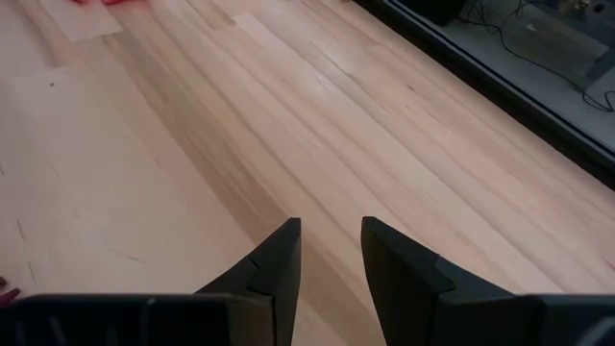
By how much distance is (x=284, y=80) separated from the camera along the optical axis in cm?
26.9

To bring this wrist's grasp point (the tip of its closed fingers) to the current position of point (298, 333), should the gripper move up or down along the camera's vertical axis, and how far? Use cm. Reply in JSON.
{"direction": "down", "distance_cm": 6.2}

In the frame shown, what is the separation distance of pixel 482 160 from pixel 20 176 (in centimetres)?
32.3

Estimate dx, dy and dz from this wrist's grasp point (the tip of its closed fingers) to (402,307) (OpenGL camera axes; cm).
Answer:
(1.3, -1.3, 3.5)

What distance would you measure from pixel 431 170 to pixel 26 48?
32.3 cm

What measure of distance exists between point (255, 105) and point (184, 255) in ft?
0.42

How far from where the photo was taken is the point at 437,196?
8.96 inches

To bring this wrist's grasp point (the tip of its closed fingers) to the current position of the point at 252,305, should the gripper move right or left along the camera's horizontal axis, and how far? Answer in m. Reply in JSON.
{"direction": "left", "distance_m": 0.018}

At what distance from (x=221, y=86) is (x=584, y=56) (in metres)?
1.76

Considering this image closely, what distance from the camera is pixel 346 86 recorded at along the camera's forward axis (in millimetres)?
280

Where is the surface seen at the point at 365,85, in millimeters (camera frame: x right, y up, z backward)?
(56, 83, -287)

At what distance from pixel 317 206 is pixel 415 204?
71mm

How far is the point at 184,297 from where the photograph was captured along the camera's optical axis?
3.5 centimetres

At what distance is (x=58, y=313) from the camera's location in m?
0.04

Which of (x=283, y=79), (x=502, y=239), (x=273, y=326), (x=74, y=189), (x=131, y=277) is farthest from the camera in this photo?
(x=283, y=79)

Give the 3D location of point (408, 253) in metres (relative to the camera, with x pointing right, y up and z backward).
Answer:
(0.025, -0.019, -0.077)

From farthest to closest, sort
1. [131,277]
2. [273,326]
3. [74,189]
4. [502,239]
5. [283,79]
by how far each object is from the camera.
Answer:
[283,79] > [502,239] > [74,189] > [131,277] > [273,326]

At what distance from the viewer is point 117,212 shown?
0.18m

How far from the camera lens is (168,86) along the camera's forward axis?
24.1 centimetres

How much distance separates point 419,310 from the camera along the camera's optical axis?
6.6 centimetres

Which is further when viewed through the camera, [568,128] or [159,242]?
[568,128]

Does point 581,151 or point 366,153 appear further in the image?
point 581,151

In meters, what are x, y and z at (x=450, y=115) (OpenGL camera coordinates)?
(0.133, 0.054, -0.286)

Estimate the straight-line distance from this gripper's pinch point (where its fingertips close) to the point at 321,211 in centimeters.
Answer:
9.3

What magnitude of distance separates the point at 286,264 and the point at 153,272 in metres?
0.12

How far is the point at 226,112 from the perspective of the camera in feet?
0.77

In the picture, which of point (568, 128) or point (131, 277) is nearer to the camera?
point (131, 277)
